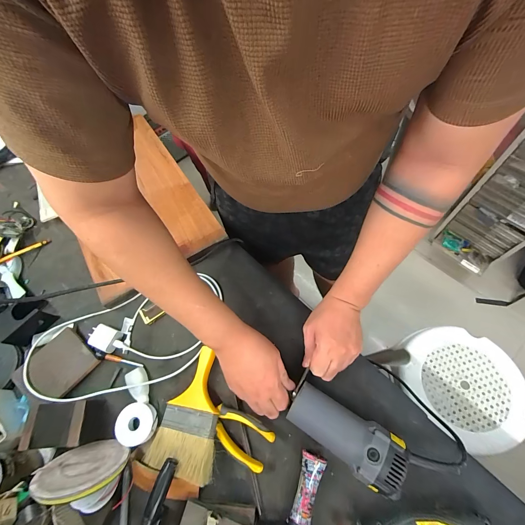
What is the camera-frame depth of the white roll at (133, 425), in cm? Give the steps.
Edge pixels: (135, 402), (135, 447)
Actual size across the view ≈ 7.6 cm
Size in the image = 447 - 402 = 45 px
Focal length ≈ 270 px
Distance from the camera = focal length * actual size / size in the image = 270 * 7.6 / 45 = 45.6 cm
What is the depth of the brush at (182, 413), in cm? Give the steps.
Edge pixels: (208, 347), (158, 470)
Actual size across the view ≈ 22.1 cm
Size in the image = sqrt((208 - 158)^2 + (470 - 347)^2) = 133 px
Distance from the camera = focal length * actual size / size in the image = 270 * 22.1 / 133 = 44.9 cm
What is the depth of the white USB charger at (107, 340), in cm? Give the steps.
Edge pixels: (88, 334), (115, 348)
Actual size across the view ≈ 5.9 cm
Size in the image = sqrt((115 - 88)^2 + (348 - 334)^2) = 30 px
Distance from the camera = focal length * actual size / size in the image = 270 * 5.9 / 30 = 53.1 cm
